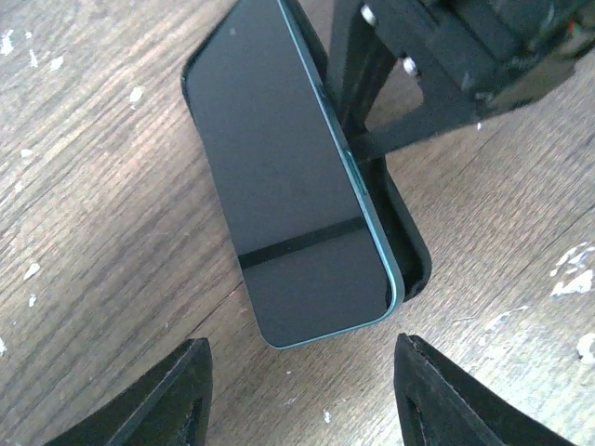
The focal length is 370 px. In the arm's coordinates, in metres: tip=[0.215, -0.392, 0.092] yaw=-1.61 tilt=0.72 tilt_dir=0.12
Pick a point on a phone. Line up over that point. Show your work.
Phone: at (323, 278)
Going straight down, the gripper lands at: (327, 345)
Error right in the image ≈ 0.002 m
Error up in the image ≈ 0.026 m
Image right, in the arm's axes = (cos(yaw), sin(yaw)) = (cos(-1.61), sin(-1.61)) = (-0.039, -0.999)
Image up, in the arm's axes = (-sin(yaw), cos(yaw)) = (0.999, -0.039)
Move = error right × image right + error up × image up = 0.002 × (-0.039, -0.999) + 0.026 × (0.999, -0.039) = (0.026, -0.003) m
New position = tip + move = (0.215, -0.392) + (0.026, -0.003) = (0.241, -0.395) m
Length of the move = √(0.026² + (-0.003)²) = 0.026 m
Lined up before the move (within 0.02 m)? 0.026 ≥ 0.02, so no
